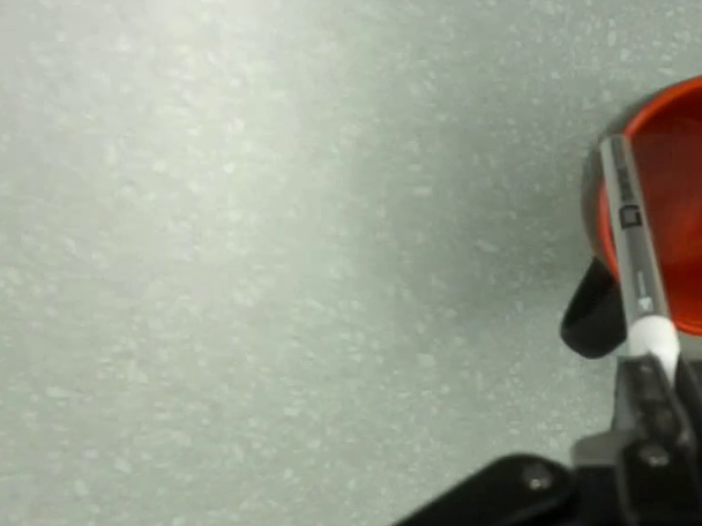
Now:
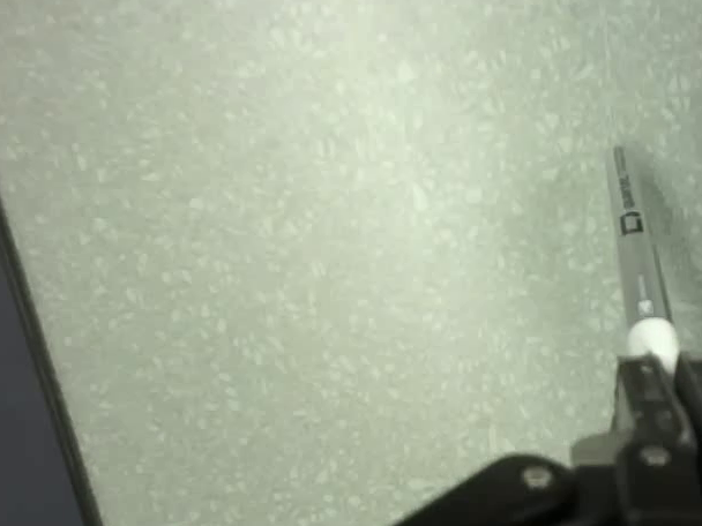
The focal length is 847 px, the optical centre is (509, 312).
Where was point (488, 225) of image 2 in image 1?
[165, 192]
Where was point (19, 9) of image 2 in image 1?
out of view
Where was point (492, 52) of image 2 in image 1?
[201, 52]
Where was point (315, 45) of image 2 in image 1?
out of view
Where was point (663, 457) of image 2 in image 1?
on the gripper
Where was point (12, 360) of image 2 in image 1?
out of view
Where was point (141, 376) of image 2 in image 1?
out of view
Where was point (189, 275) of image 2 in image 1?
out of view
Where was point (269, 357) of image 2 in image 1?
out of view
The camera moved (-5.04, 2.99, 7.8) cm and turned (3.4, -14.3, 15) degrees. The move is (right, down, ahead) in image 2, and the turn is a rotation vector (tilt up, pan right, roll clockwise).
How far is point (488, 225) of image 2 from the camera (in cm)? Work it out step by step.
Same point in image 1: (165, 192)
Lens distortion: small
Corrected for the turn = (165, 192) rotated by (-3.4, 14.3, -15) degrees = (380, 309)
Parallax in x = 380 - 488 = -108 px
Pixels from centre = 380 - 509 = -129 px
Depth = (focal length * move right - pixels from centre * move ahead) / parallax = (847 * (-5.04) - (-129) * 7.8) / (-108) = (-4268.88 - (-1006.2)) / (-108) = -3262.68 / (-108) = 30.2 cm
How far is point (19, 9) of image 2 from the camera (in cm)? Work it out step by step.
Same point in image 1: out of view, so can't triangulate
Depth ≈ 30.8 cm
